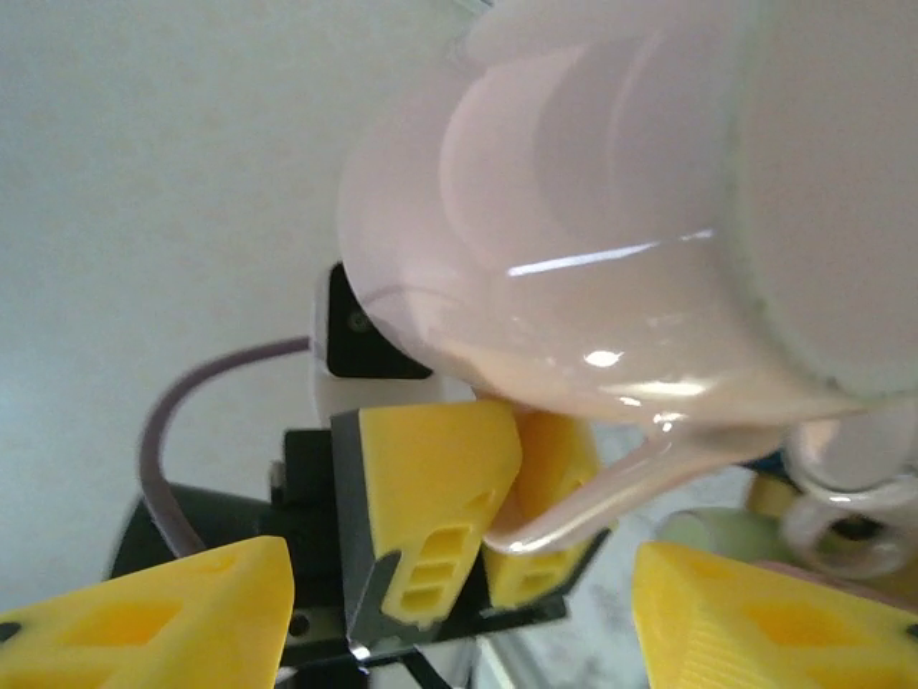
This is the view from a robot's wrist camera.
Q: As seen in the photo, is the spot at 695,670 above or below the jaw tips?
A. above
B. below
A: B. below
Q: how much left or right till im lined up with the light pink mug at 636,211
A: Right by 0.7 inches
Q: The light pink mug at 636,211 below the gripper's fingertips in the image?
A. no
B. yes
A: A. no
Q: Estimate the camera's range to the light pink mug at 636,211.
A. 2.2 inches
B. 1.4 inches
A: A. 2.2 inches
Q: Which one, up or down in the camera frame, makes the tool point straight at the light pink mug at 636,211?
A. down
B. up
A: B. up
